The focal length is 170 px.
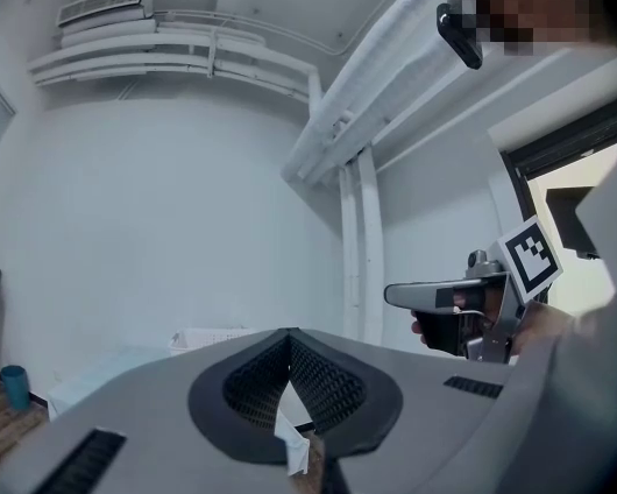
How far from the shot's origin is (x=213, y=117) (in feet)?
3.629

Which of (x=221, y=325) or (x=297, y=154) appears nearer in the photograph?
(x=221, y=325)

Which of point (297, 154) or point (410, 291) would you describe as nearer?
point (410, 291)

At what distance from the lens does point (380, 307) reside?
0.843 m

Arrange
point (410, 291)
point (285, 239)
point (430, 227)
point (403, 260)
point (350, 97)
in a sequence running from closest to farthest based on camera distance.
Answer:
point (410, 291) → point (350, 97) → point (430, 227) → point (403, 260) → point (285, 239)

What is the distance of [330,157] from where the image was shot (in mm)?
1082

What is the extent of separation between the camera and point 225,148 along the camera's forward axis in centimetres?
111.3

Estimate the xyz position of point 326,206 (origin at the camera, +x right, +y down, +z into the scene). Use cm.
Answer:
(15.1, -33.0, 143.2)

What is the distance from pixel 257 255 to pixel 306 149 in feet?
2.413

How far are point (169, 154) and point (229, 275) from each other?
95.7 centimetres

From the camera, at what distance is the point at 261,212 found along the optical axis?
1.160 meters

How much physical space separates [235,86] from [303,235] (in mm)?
1618

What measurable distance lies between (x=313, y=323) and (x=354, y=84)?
1373 millimetres

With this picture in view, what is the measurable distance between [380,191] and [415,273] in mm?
591

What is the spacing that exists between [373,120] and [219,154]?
1.027 metres

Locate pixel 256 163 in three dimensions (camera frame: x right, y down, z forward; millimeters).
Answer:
(-381, -632, 1211)

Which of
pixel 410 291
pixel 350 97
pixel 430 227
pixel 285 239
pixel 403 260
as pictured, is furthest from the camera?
pixel 285 239

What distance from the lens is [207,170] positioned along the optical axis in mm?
1029

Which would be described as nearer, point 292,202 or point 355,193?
point 355,193

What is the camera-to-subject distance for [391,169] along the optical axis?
1080 mm

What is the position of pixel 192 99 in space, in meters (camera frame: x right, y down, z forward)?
(-0.958, -1.277, 1.039)

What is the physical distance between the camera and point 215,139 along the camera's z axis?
3.577ft

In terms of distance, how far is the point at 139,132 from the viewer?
80.8 centimetres
